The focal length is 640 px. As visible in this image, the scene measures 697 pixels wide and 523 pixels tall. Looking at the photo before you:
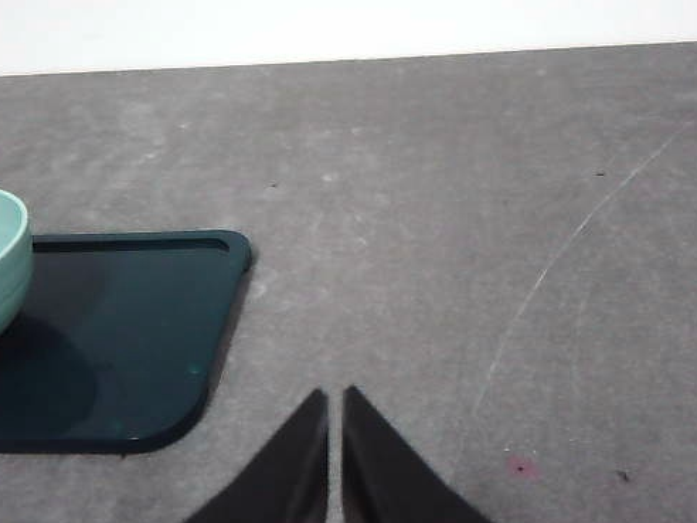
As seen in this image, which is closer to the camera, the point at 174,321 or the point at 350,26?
the point at 174,321

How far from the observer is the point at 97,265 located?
1.234 ft

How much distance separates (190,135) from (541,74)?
13.13 inches

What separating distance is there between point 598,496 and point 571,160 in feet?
0.92

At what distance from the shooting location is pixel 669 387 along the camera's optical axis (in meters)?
0.28

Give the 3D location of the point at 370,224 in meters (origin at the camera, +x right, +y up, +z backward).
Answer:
(0.014, 0.023, -0.403)

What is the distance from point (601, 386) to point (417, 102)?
1.160ft

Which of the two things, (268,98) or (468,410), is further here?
(268,98)

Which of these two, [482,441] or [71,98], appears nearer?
[482,441]

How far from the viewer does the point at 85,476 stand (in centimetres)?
25.4

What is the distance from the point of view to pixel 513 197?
0.42m

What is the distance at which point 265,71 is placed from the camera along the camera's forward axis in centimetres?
67.1

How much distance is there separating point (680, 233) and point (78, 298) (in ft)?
1.12

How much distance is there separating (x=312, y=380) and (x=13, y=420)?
0.431 ft

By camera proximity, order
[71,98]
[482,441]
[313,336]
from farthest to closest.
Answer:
[71,98] → [313,336] → [482,441]

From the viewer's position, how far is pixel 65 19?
0.67 metres

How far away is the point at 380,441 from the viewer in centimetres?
9.8

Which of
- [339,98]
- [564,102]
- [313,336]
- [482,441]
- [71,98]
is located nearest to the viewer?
[482,441]

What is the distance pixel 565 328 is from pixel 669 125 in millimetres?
270

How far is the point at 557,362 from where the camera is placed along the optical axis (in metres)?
0.29

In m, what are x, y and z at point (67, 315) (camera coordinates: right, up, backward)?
(-0.150, -0.029, -0.338)

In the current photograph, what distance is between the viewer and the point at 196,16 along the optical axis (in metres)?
0.66

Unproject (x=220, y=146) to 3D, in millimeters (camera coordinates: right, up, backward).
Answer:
(-105, 94, -517)
